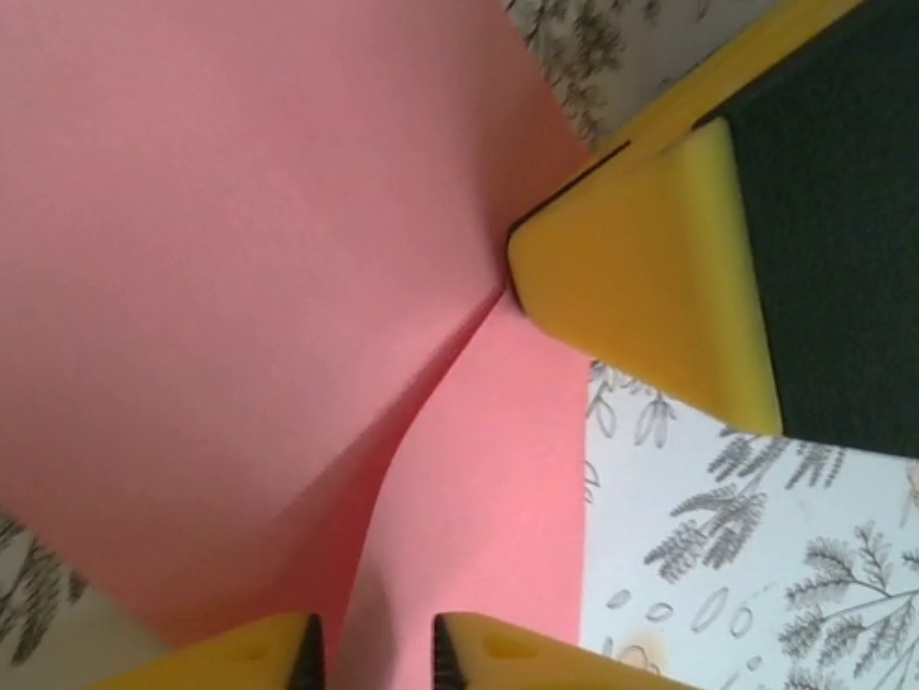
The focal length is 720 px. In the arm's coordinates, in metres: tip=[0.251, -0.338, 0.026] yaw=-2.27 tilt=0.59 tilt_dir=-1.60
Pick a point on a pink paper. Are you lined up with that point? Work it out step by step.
Pink paper: pixel (479, 517)
Spot straight below the gripper: (339, 610)
Offset right in the picture ≈ 0.025 m
Offset up in the picture ≈ 0.011 m
Picture right, in the arm's axes = (cos(yaw), sin(yaw)) = (cos(-2.27), sin(-2.27)) = (-0.644, -0.765)
Picture up, in the arm's axes = (-sin(yaw), cos(yaw)) = (0.765, -0.644)
Move = offset right * picture right + offset up * picture up = 0.025 * (-0.644, -0.765) + 0.011 * (0.765, -0.644) = (-0.008, -0.026) m
New position = tip + move = (0.251, -0.338) + (-0.008, -0.026) = (0.243, -0.364) m
Distance to move = sqrt((-0.008)^2 + (-0.026)^2) = 0.027 m
Lined up (within 0.02 m)? 0.027 >= 0.02, so no
